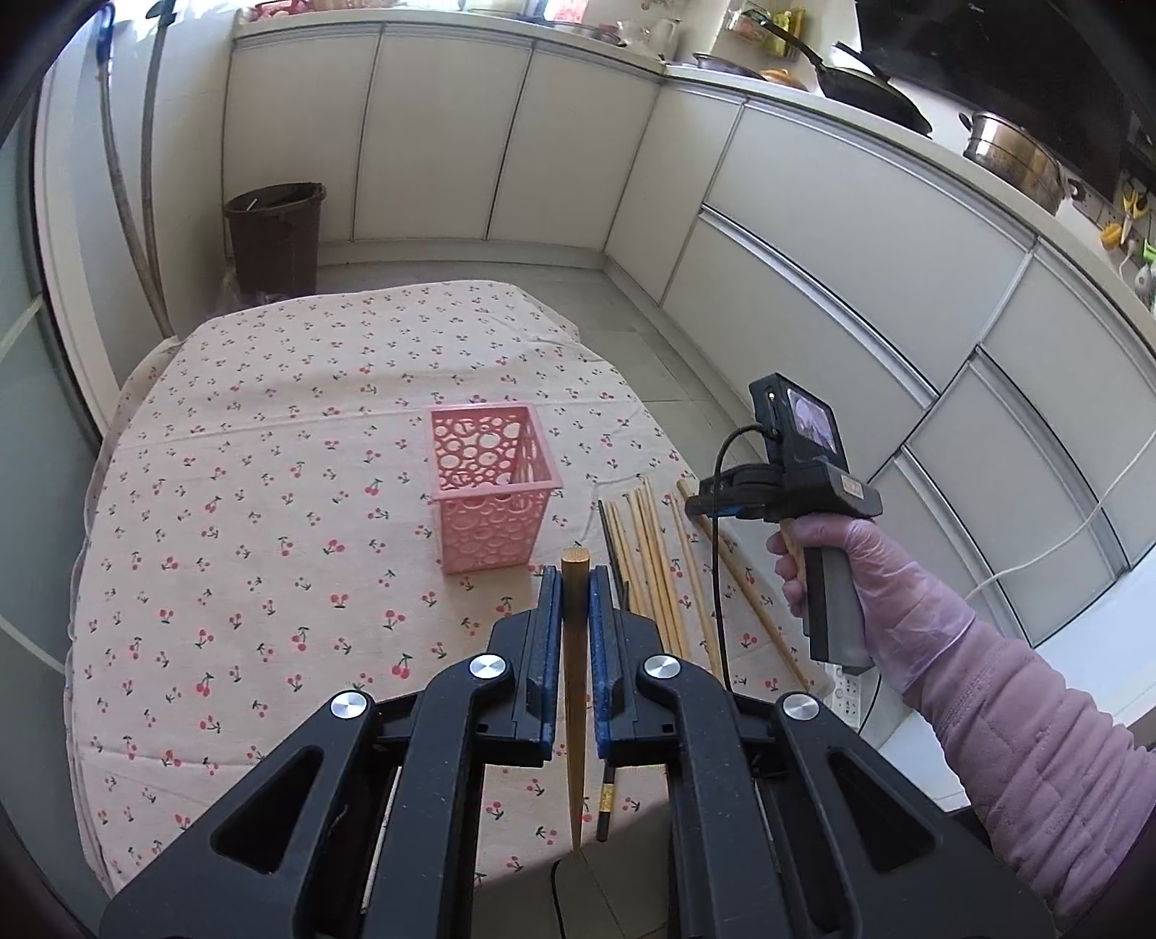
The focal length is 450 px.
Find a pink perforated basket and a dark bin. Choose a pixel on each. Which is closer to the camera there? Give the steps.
Pink perforated basket: pixel (483, 529), depth ≈ 28.3 cm
Dark bin: pixel (274, 223), depth ≈ 66.7 cm
Comparison: 28.3 < 66.7
Closer: pink perforated basket
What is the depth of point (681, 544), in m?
0.390
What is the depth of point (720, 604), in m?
0.357
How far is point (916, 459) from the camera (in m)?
0.576
